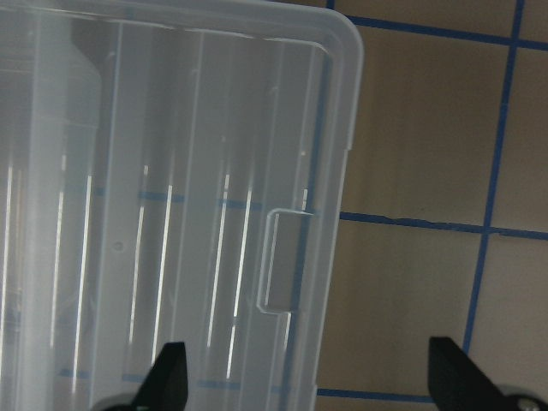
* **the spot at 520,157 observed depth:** 50.7 centimeters
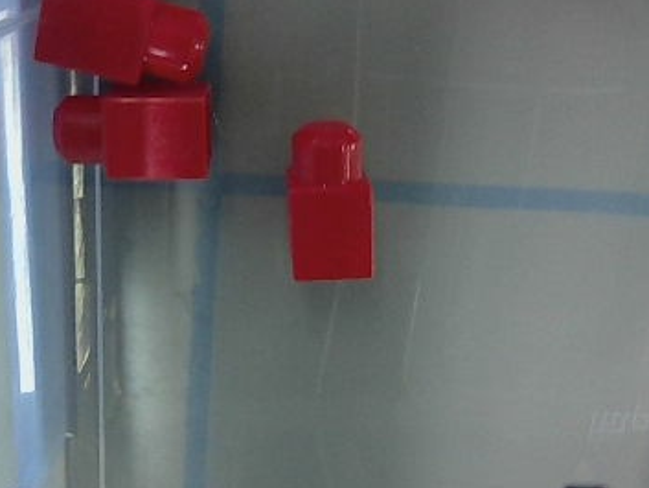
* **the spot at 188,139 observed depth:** 29.8 centimeters
